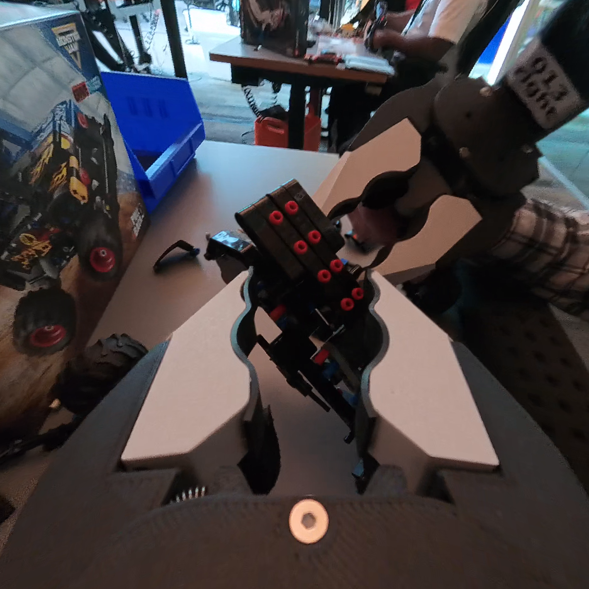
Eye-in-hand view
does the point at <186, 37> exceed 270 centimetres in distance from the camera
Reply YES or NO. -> YES
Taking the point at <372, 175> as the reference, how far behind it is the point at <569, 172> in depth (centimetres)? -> 218.2 centimetres
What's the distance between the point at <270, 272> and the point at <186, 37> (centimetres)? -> 526.7 centimetres
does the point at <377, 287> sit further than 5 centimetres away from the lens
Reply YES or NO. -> YES
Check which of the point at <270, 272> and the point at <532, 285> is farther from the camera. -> the point at <532, 285>
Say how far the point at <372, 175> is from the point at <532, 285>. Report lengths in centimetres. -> 24.4 centimetres
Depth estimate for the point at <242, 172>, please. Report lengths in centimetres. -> 50.0 centimetres
